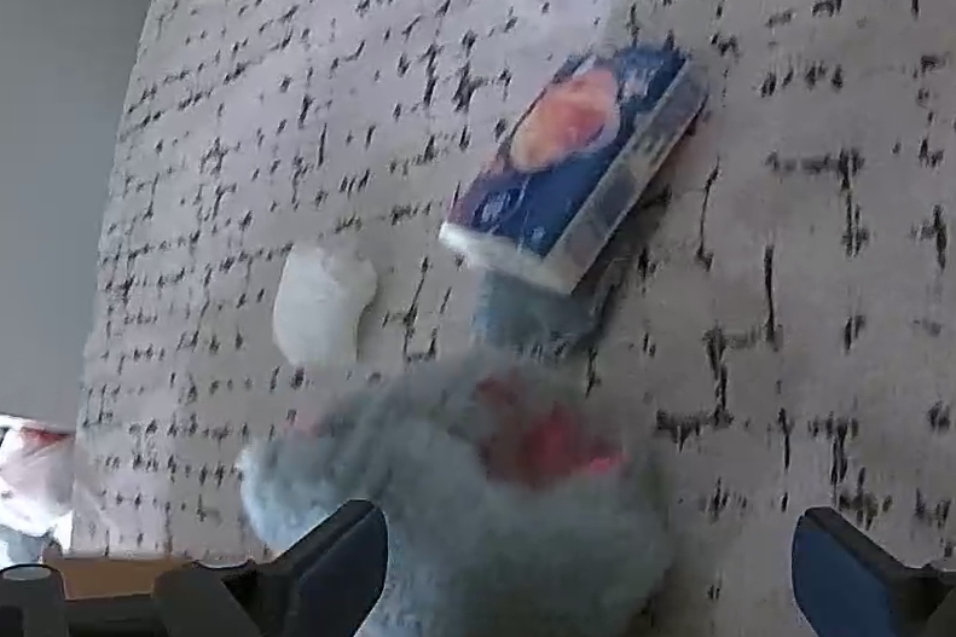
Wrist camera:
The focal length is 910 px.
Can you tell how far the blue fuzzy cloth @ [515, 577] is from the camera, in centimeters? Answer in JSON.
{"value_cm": 18.4}
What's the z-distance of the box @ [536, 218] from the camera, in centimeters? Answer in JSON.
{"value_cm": 22.8}
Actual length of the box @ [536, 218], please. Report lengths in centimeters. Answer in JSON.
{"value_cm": 7.5}
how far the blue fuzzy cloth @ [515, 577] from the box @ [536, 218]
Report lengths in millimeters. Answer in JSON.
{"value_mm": 91}
